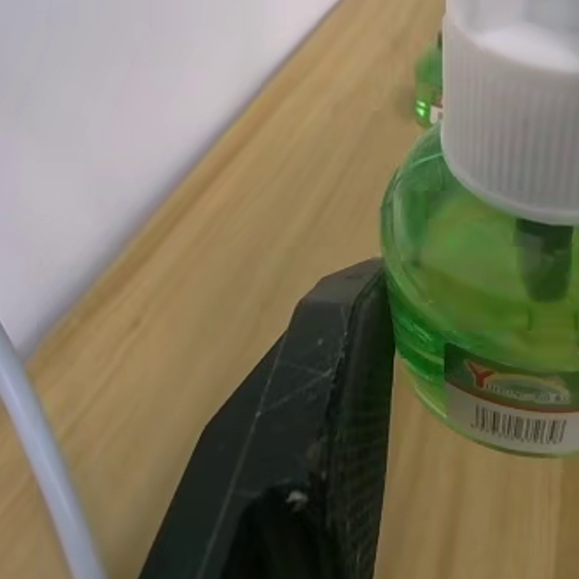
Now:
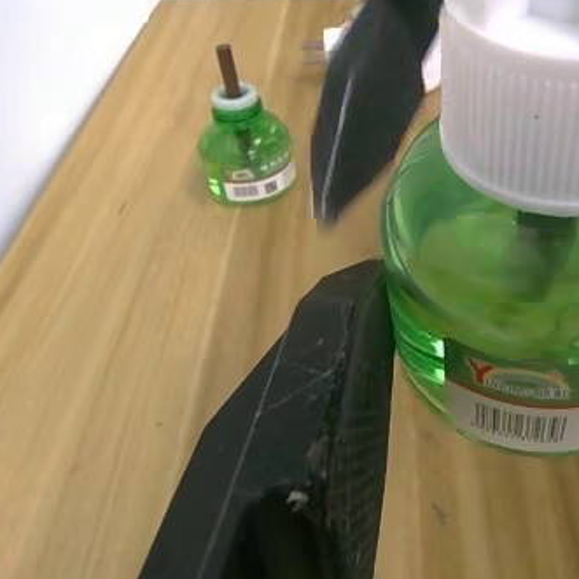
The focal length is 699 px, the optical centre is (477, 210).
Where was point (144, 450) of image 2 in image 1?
hidden
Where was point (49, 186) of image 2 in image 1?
[276, 77]
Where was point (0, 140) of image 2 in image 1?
[252, 25]
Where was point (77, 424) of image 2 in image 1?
[273, 275]
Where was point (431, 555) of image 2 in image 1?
[568, 476]
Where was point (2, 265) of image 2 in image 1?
[230, 131]
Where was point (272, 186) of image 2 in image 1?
hidden
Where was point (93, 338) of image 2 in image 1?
[296, 209]
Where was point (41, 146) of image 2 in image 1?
[277, 40]
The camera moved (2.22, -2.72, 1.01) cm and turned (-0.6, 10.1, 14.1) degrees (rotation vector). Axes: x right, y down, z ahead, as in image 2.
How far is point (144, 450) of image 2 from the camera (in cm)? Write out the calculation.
Same point in image 1: hidden, so can't triangulate
Estimated depth ≈ 22.6 cm
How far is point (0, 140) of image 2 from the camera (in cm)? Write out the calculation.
Same point in image 1: (252, 25)
Lens distortion: small
Corrected for the turn = (252, 25) rotated by (0.6, -10.1, -14.1) degrees = (62, 83)
Disparity in x = 62 - 0 = 62 px
Pixels from centre = 62 - 477 = -415 px
Depth = (focal length · move right - pixels from centre · move ahead) / disparity = (699 · 2.22 - (-415) · 1.01) / 62 = (1551.78 - (-419.15)) / 62 = 1970.93 / 62 = 31.8 cm
